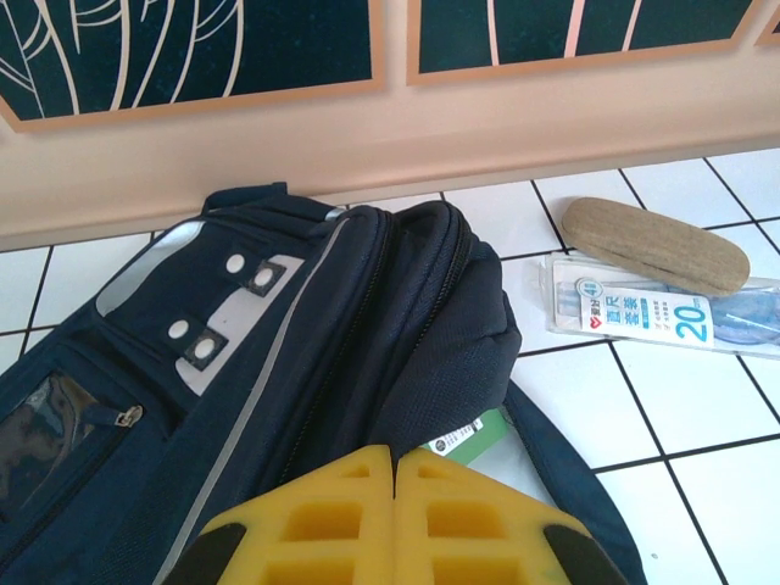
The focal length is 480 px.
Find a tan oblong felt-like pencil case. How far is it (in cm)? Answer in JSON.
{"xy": [651, 244], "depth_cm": 41.8}
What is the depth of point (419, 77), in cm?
44.2
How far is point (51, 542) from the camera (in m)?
0.31
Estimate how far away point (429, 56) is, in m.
0.43
